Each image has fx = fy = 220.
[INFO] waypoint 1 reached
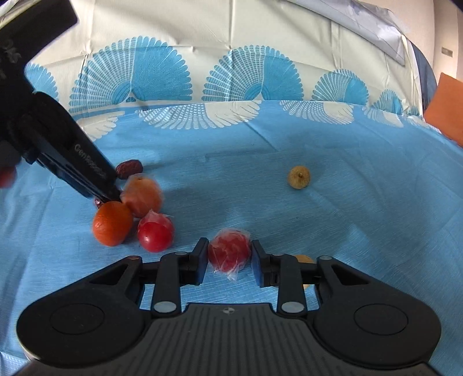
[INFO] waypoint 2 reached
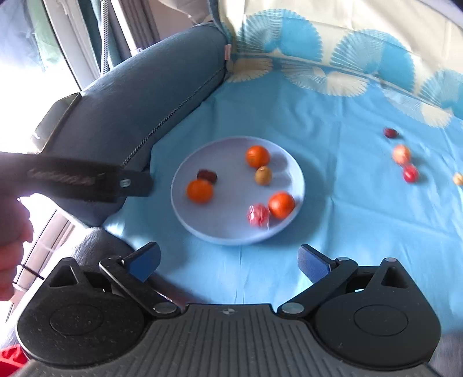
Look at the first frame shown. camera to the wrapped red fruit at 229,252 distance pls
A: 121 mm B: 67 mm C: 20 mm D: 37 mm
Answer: A
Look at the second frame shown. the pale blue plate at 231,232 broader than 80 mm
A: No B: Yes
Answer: B
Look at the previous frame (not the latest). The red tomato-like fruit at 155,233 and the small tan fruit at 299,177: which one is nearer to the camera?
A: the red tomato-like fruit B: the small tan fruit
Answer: A
